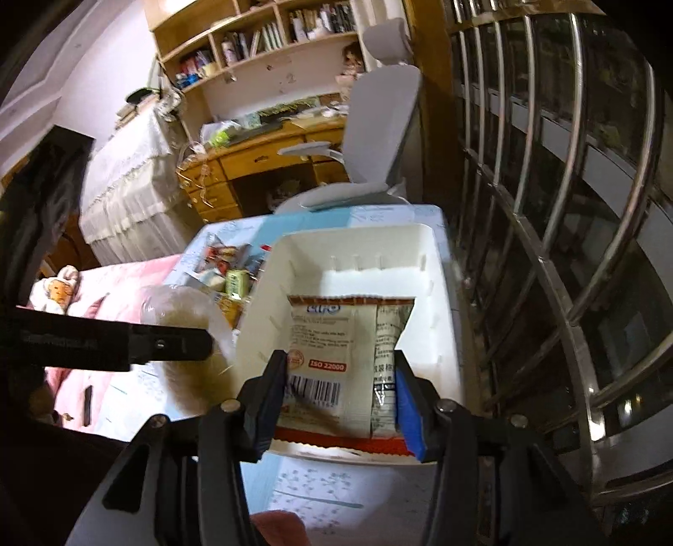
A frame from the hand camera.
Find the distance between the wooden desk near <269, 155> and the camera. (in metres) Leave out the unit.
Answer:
1.121
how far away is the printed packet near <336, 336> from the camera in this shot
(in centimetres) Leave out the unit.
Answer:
11.6
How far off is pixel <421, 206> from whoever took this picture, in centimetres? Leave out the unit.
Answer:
54.4
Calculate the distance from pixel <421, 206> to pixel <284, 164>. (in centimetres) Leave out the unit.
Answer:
87.8
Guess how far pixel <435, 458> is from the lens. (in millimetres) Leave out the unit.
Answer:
62
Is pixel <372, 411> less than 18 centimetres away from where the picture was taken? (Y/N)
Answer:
Y.
